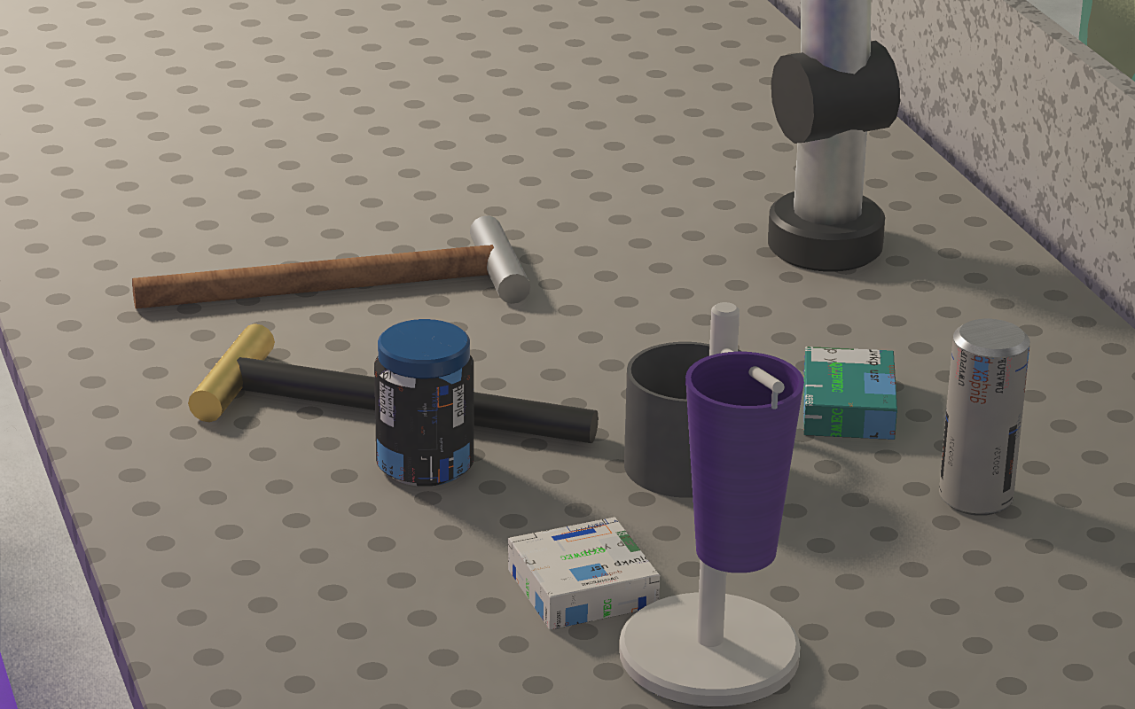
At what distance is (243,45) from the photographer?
2.75 meters

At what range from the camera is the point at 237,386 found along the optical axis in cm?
211.9

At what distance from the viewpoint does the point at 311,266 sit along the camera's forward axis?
2.27 metres

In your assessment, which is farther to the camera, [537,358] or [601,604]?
[537,358]

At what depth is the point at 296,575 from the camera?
1.92 meters

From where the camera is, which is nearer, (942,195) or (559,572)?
(559,572)

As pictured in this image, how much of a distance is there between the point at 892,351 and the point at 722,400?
54.8 cm

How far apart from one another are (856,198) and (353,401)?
48.4 cm

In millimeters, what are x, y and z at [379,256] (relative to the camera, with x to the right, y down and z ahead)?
(-152, -79, 2291)

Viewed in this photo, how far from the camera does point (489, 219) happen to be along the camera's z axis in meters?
2.35

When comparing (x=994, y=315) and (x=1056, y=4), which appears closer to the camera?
(x=994, y=315)

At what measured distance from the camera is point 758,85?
2.68 metres

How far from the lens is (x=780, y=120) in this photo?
2.32m

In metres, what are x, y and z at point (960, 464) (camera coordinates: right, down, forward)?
(0.276, 0.077, 1.984)

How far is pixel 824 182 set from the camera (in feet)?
7.60

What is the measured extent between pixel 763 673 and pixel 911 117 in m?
1.05

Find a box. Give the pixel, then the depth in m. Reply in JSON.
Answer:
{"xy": [583, 572], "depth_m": 1.880}

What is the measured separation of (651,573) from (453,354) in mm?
225
